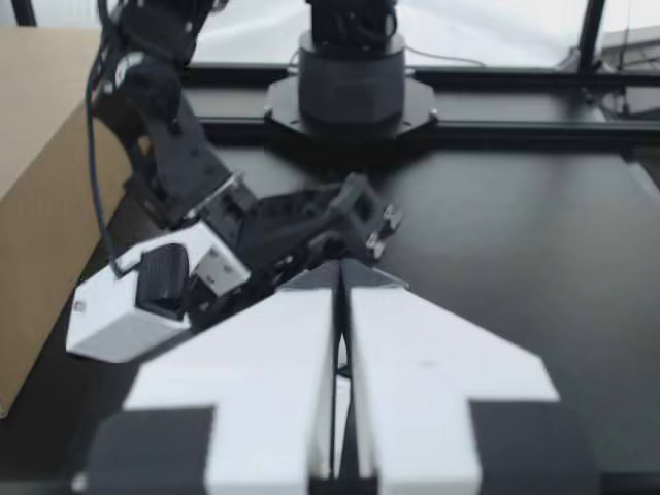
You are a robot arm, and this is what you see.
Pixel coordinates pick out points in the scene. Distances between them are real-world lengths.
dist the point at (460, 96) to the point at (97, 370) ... 57.7 centimetres
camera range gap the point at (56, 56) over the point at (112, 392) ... 15.8 centimetres
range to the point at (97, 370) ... 46.9 centimetres
